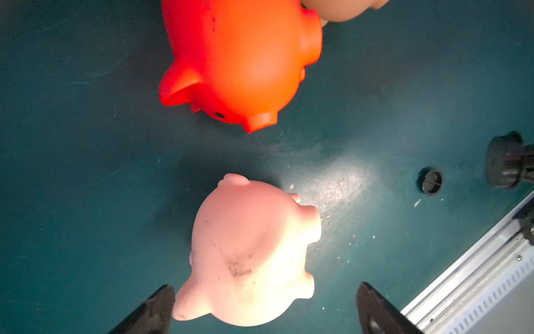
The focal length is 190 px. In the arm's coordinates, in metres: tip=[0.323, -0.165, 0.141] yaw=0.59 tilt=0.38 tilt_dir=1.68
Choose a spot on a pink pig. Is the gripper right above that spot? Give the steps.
Pink pig: pixel (254, 231)
Where the gripper would land: (255, 242)
Offset right in the picture: about 0.000 m
Offset up in the picture: about 0.006 m
Picture right, in the arm's axes = (cos(yaw), sin(yaw)) = (cos(0.59), sin(0.59)) = (0.831, 0.556)
Picture up, in the arm's axes = (-sin(yaw), cos(yaw)) = (-0.556, 0.831)
Move = offset right * picture right + offset up * picture up = 0.000 * (0.831, 0.556) + 0.006 * (-0.556, 0.831) = (-0.003, 0.005) m
New position = tip + move = (0.323, -0.165) + (-0.003, 0.005) = (0.320, -0.160) m
Distance to move = sqrt((-0.003)^2 + 0.005^2) = 0.006 m
Lined up (within 0.02 m)? 0.006 < 0.02, so yes
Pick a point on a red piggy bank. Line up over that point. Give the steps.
Red piggy bank: pixel (243, 45)
Where the gripper would land: (255, 242)
Offset right in the picture: about -0.006 m
Offset up in the picture: about 0.116 m
Picture right, in the arm's axes = (cos(yaw), sin(yaw)) = (cos(0.59), sin(0.59)) = (0.831, 0.556)
Picture up, in the arm's axes = (-sin(yaw), cos(yaw)) = (-0.556, 0.831)
Move = offset right * picture right + offset up * picture up = -0.006 * (0.831, 0.556) + 0.116 * (-0.556, 0.831) = (-0.069, 0.093) m
New position = tip + move = (0.323, -0.165) + (-0.069, 0.093) = (0.254, -0.072) m
Distance to move = sqrt((-0.069)^2 + 0.093^2) = 0.116 m
Lined up before the move (within 0.02 m)? 0.116 >= 0.02, so no
